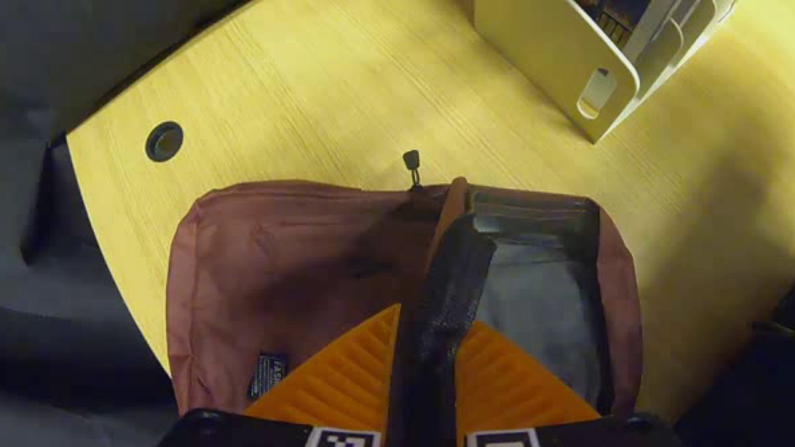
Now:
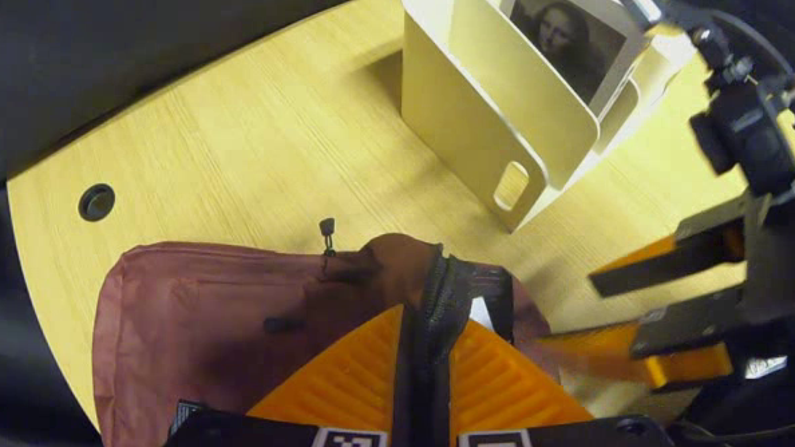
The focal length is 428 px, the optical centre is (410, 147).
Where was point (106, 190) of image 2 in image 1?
[173, 128]
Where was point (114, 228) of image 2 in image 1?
[186, 166]
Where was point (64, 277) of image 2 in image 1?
[136, 225]
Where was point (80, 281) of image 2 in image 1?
[154, 228]
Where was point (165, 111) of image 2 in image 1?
[228, 43]
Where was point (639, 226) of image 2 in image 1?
[714, 138]
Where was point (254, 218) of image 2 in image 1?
[335, 140]
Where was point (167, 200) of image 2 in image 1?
[240, 130]
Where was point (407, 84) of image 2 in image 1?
out of view
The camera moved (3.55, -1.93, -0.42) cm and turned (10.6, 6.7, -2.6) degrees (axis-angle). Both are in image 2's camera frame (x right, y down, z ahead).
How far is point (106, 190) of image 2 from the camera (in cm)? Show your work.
Match in image 1: (173, 128)
Lens distortion: too large to triangulate
Estimated depth ~ 43.8 cm
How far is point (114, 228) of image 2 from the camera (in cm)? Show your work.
Match in image 1: (186, 166)
Lens distortion: too large to triangulate
Estimated depth ~ 41.1 cm
